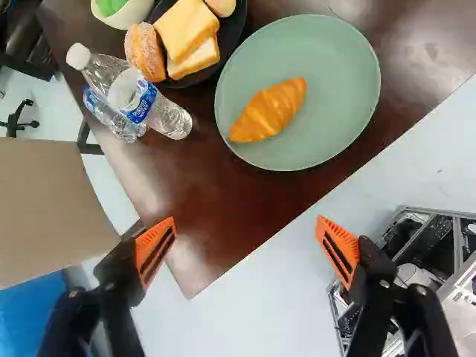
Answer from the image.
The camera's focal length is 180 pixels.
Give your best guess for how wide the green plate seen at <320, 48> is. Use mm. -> Just about 254 mm.
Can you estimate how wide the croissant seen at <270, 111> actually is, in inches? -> roughly 2.6 in
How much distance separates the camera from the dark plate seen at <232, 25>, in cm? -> About 33.4 cm from the camera.
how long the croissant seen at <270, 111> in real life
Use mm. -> About 126 mm, I think.
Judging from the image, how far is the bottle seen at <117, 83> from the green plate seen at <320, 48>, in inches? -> Around 11.7 in.
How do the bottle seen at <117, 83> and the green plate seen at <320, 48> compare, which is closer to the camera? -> The bottle is nearer.
